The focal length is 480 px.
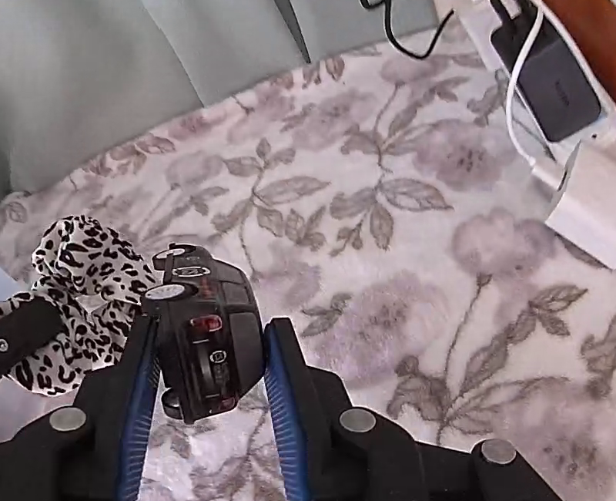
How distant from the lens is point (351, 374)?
24.8 cm

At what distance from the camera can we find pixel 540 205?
26.1 centimetres

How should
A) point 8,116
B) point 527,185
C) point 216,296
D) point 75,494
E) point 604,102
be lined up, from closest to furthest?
point 75,494 → point 216,296 → point 604,102 → point 527,185 → point 8,116

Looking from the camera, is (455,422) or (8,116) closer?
(455,422)

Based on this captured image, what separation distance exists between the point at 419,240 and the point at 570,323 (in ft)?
0.34

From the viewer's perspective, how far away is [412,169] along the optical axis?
0.32m

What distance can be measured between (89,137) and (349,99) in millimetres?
283

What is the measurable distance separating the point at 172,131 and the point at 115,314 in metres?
0.30

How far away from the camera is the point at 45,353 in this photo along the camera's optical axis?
17.0cm

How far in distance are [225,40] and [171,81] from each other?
0.256 ft

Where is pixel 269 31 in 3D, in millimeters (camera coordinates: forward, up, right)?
(381, 189, -27)

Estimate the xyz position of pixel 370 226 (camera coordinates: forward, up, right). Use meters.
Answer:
(0.303, 0.014, 0.040)

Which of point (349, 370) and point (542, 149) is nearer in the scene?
point (349, 370)

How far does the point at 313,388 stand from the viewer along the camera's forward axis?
0.09 metres

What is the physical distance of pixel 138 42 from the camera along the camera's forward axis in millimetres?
391

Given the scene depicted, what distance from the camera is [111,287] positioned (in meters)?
0.19

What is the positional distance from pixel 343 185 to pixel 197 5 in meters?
0.19

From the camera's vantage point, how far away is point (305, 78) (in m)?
0.42

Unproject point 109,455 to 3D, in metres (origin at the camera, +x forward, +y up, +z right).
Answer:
(0.070, -0.035, -0.031)

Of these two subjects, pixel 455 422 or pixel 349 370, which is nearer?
pixel 455 422

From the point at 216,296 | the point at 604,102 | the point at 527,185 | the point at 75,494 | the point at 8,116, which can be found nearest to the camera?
the point at 75,494

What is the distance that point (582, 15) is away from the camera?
0.823ft

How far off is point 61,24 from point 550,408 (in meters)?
0.46
